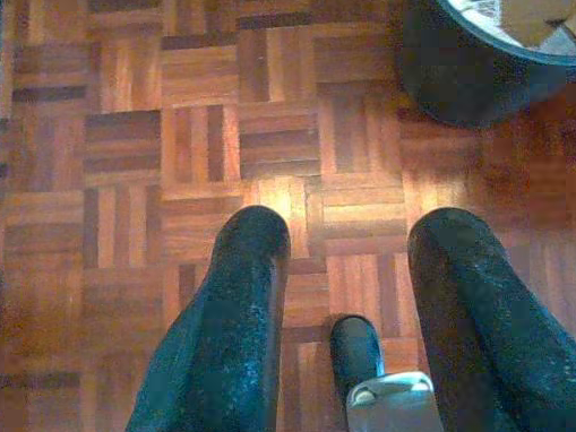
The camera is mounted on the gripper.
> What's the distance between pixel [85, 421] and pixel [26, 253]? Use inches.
about 10 inches
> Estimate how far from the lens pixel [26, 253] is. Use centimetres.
about 67 centimetres
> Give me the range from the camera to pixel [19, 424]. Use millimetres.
about 637 millimetres
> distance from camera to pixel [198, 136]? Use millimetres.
about 678 millimetres
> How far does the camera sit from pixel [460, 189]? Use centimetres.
about 64 centimetres
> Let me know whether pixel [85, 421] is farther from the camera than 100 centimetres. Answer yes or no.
no
